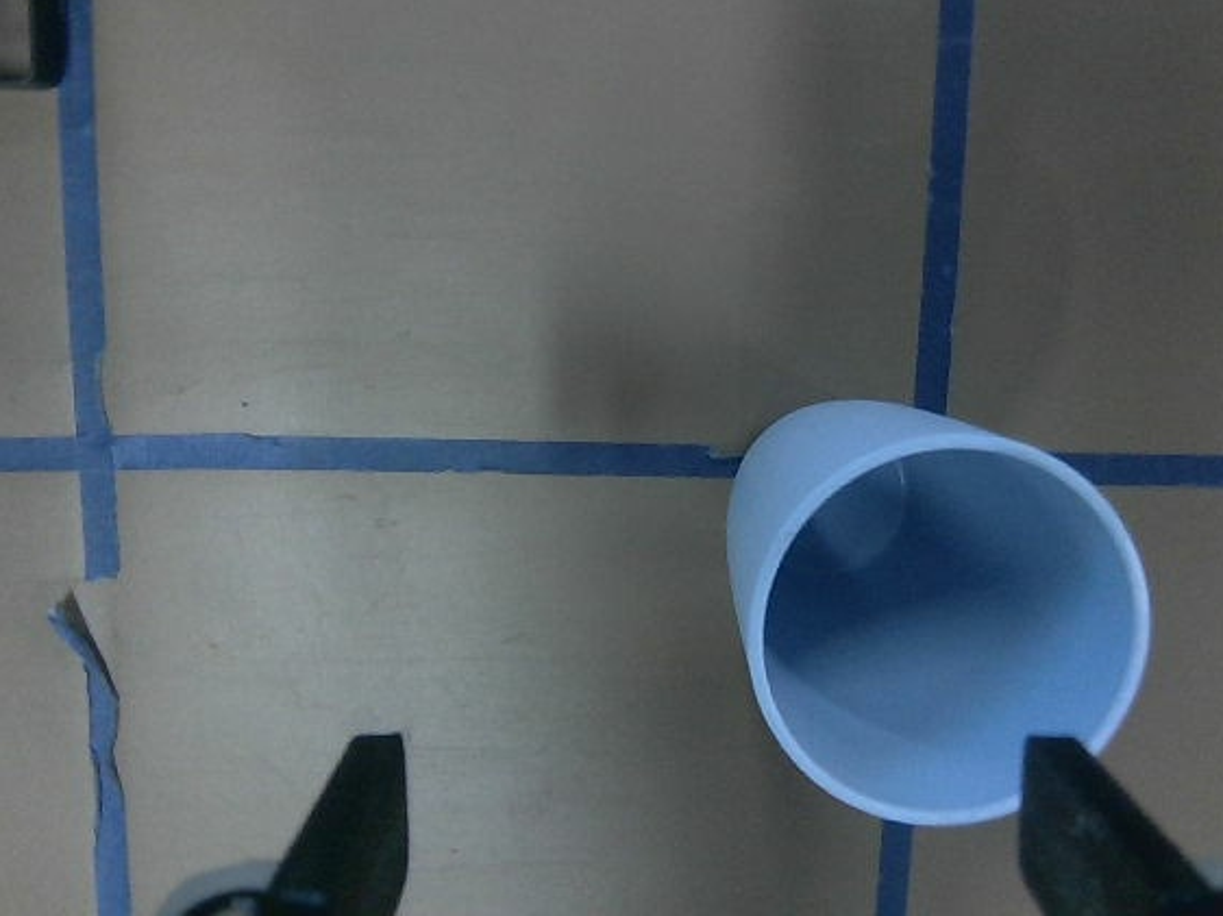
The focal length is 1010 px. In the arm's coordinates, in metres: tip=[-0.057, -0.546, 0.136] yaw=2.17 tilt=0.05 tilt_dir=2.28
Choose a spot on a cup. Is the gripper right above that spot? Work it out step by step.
Cup: pixel (943, 599)
Where the gripper would land: (650, 540)
Offset right in the image: about 0.077 m
Offset up in the image: about -0.010 m
Image right, in the arm's axes = (cos(yaw), sin(yaw)) = (cos(2.17), sin(2.17)) = (-0.564, 0.826)
Image up, in the arm's axes = (-sin(yaw), cos(yaw)) = (-0.826, -0.564)
Move = offset right * image right + offset up * image up = 0.077 * (-0.564, 0.826) + (-0.010) * (-0.826, -0.564) = (-0.035, 0.069) m
Target = tip + move = (-0.057, -0.546) + (-0.035, 0.069) = (-0.092, -0.477) m
Distance to move = sqrt((-0.035)^2 + 0.069^2) = 0.077 m
Lined up (within 0.02 m)? 0.077 >= 0.02, so no
